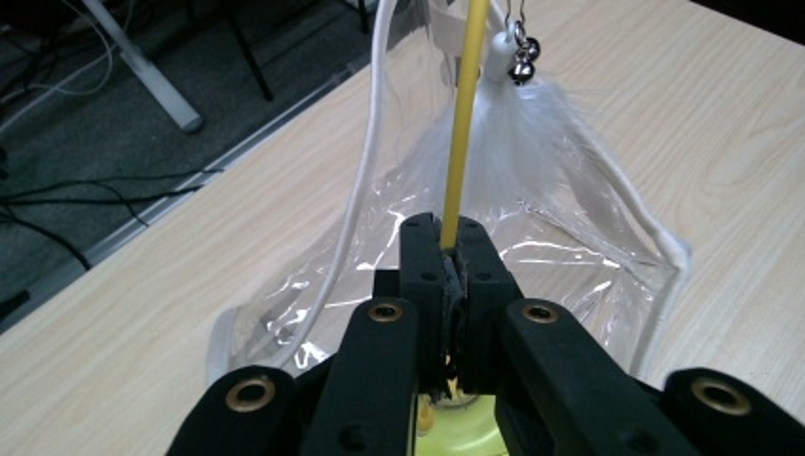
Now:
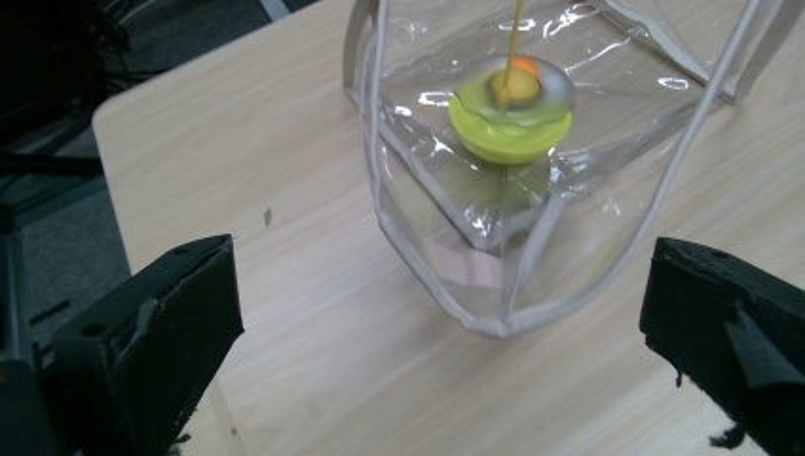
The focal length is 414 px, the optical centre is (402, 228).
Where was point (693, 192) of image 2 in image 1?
hidden
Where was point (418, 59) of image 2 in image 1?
[314, 260]
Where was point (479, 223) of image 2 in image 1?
out of view
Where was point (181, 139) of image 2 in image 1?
[54, 415]
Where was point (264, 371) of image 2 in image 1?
out of view
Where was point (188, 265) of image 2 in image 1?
on the gripper
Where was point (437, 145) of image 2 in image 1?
hidden
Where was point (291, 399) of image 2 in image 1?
out of view
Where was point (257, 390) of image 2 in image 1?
out of view
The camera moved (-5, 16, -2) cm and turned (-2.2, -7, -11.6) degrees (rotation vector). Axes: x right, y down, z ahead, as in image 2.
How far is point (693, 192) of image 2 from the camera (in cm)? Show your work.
In image 1: hidden, so can't triangulate
Estimated depth ≈ 29.6 cm
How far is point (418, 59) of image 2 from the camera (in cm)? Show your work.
In image 1: (314, 260)
Lens distortion: small
Without the rotation = (314, 260) rotated by (2.2, 7, 11.6) degrees = (363, 231)
Shift in y = 231 - 59 = 172 px
Pixels from centre = 231 - 228 = 3 px
Depth = (focal length * move down - pixels from centre * move ahead) / shift = (414 * 16 - 3 * (-2)) / 172 = (6624 - (-6)) / 172 = 6630 / 172 = 38.5 cm
